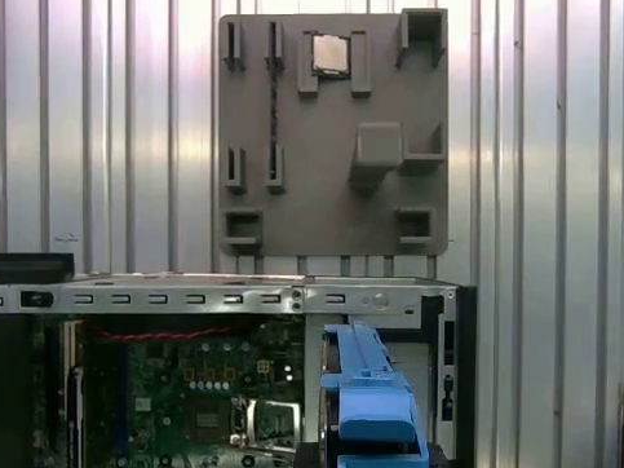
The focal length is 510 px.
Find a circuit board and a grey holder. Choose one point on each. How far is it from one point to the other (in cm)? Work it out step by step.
Circuit board: at (158, 411), depth ≈ 45.8 cm
Grey holder: at (332, 100), depth ≈ 46.2 cm
Gap in the image plane ≈ 32.2 cm
Depth gap = 46.2 - 45.8 = 0.4 cm
Total distance = √(gap in the image plane² + depth gap²) = √(32.2² + 0.4²) = 32.2 cm
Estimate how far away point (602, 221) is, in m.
0.470
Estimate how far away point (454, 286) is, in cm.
31.1
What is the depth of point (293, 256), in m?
0.470
